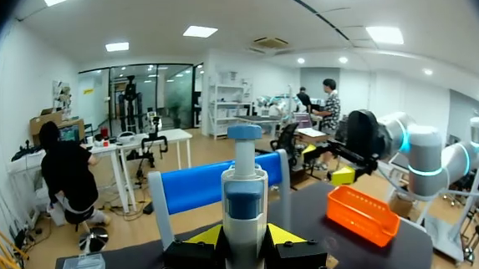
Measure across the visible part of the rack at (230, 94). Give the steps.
Actual span ≈ 128.0 cm
Edge pixels: (206, 105), (251, 105)
Apparent span = 251 - 206 = 45 px
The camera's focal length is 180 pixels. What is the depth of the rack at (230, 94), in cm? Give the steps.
Distance from the camera = focal length × actual span / apparent span = 180 × 128.0 / 45 = 512.0 cm
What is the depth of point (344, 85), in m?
4.575
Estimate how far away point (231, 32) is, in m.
3.071
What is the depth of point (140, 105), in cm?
256.7
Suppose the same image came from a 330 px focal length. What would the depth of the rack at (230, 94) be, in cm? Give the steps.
Distance from the camera = focal length × actual span / apparent span = 330 × 128.0 / 45 = 938.7 cm
